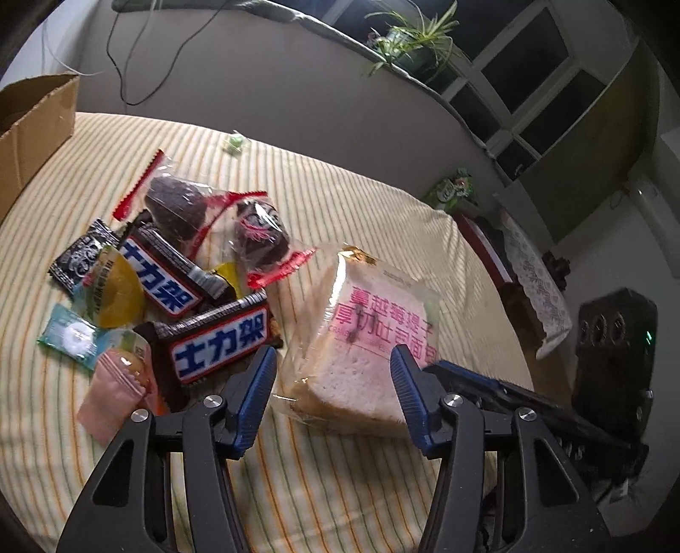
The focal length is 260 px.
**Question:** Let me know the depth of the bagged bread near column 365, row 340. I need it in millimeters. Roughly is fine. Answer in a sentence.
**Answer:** The camera sees the bagged bread near column 365, row 340 at a depth of 135 millimeters.

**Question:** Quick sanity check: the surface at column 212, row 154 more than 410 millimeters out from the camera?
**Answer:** no

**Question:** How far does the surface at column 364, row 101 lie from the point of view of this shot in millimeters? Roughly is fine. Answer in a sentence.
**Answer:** From the viewpoint of this photo, the surface at column 364, row 101 is 549 millimeters away.

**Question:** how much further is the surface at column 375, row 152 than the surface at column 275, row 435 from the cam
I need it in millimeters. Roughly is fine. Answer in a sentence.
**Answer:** The surface at column 375, row 152 is farther from the camera than the surface at column 275, row 435 by 590 millimeters.

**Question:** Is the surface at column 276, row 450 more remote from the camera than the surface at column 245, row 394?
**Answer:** yes

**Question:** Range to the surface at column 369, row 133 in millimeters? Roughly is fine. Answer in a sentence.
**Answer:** The surface at column 369, row 133 has a depth from the camera of 642 millimeters.

